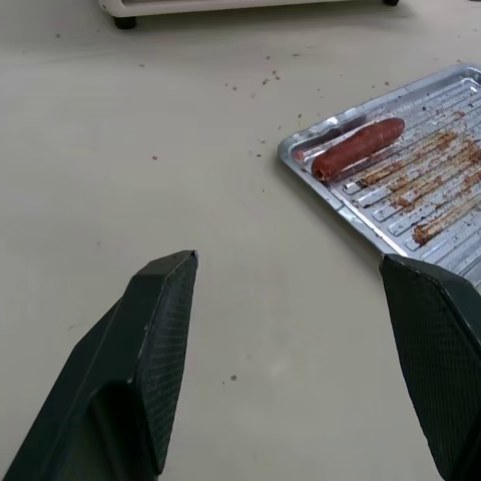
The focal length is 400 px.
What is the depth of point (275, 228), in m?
0.23
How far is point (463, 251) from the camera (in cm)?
23.0
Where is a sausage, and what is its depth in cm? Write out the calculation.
Position in the image: (377, 135)
Endpoints: (351, 136), (364, 158)
Size in pixels = √((364 − 351)² + (158 − 136)²) = 26 px
Physical size ≈ 1.7 cm
Distance from the camera = focal length × physical size / size in pixels = 400 × 1.7 / 26 = 26.2 cm
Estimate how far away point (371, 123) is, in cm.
28.8
